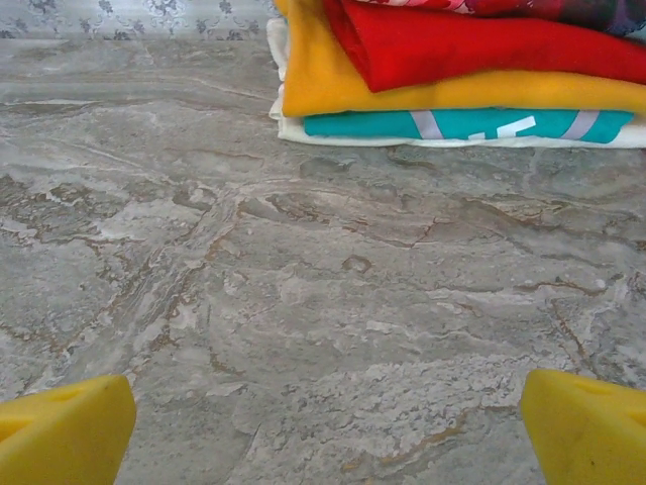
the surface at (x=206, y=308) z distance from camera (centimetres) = 18.4
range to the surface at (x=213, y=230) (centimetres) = 21.6
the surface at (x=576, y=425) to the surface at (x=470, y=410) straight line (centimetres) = 8.7
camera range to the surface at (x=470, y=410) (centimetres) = 15.7
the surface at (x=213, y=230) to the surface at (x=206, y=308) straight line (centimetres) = 4.9
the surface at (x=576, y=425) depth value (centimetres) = 7.6
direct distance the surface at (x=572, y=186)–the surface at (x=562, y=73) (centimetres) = 6.8
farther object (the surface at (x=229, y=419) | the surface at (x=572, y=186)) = surface at (x=572, y=186)
